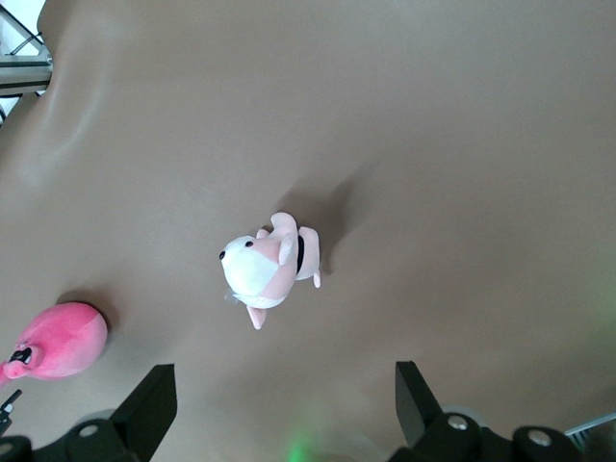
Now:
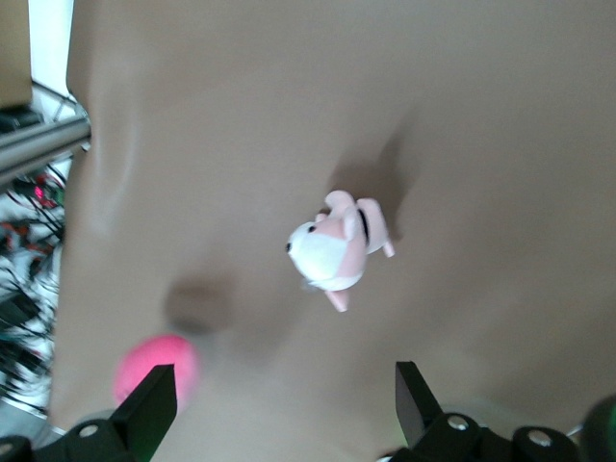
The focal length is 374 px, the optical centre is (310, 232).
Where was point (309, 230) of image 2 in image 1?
[246, 244]
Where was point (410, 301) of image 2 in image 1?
[324, 333]
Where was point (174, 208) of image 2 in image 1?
[118, 182]
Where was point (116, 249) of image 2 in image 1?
[42, 205]
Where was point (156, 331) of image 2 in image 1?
[61, 299]
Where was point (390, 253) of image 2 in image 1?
[317, 284]
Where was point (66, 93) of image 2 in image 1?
[35, 32]
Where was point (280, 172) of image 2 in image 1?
[235, 179]
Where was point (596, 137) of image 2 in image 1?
[515, 232]
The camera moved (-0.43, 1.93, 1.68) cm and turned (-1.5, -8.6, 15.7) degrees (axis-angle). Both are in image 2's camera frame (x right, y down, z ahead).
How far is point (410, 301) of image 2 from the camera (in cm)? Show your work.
Same point in image 1: (324, 333)
Lens distortion: small
Without the rotation = (324, 333) rotated by (1.5, 8.6, -15.7) degrees = (406, 309)
Disparity in y = 309 − 301 = 8 px, too small to triangulate
Depth by eye ≈ 70.8 cm
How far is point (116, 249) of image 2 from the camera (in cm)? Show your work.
Same point in image 1: (42, 205)
Lens distortion: small
Without the rotation = (42, 205) rotated by (1.5, 8.6, -15.7) degrees = (120, 258)
Disparity in y = 258 − 249 = 9 px, too small to triangulate
Depth by eye ≈ 77.6 cm
